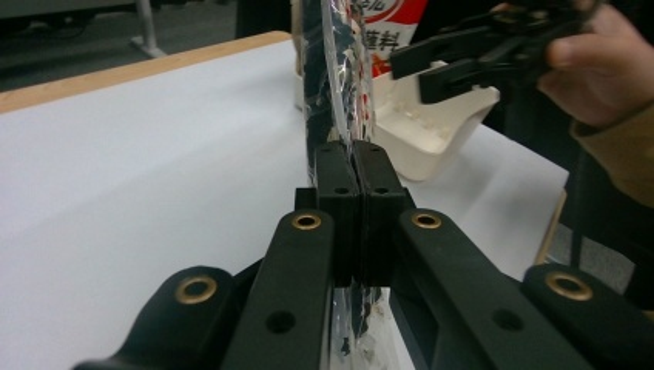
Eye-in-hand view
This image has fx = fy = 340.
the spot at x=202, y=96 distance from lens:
44.0 cm
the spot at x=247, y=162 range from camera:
36.8 cm
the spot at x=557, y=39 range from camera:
23.3 cm
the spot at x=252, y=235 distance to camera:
30.2 cm
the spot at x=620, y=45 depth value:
23.4 cm
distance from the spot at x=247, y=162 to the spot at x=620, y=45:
33.1 cm
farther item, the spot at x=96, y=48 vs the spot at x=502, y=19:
The spot at x=96, y=48
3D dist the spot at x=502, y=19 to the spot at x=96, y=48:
206.7 cm
